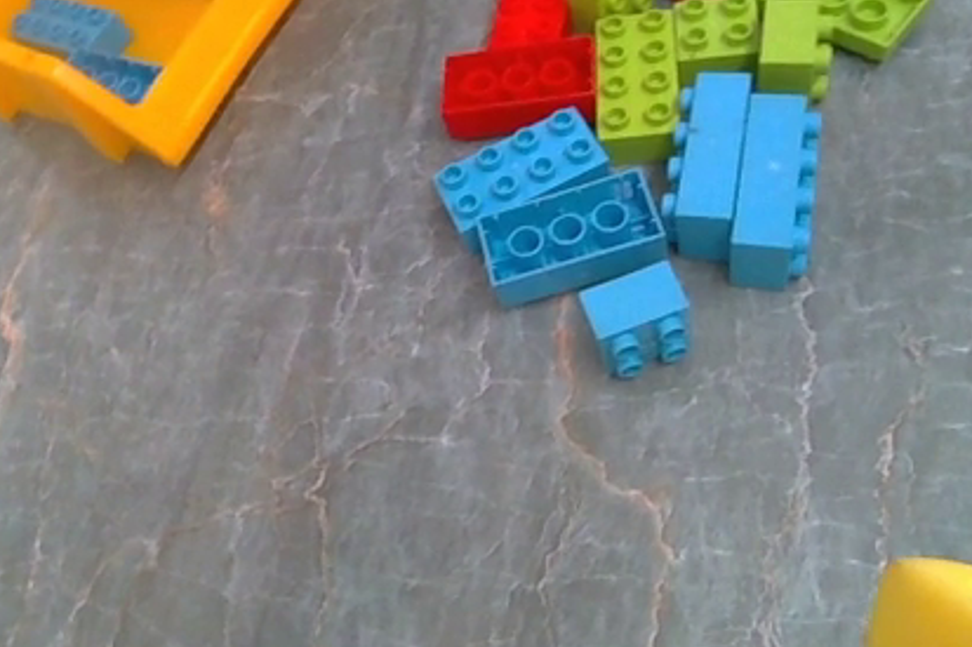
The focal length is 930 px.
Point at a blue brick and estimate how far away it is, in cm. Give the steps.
Position in the image: (780, 149)
Edges: (764, 289), (789, 95)
Apparent span = sqrt((789 - 764)^2 + (289 - 95)^2) = 196 px
Real span: about 7.0 cm
Depth = focal length * real span / apparent span = 930 * 7.0 / 196 = 33.2 cm
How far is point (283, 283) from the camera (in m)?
0.396
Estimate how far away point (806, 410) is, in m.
0.305
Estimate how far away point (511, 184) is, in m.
0.360
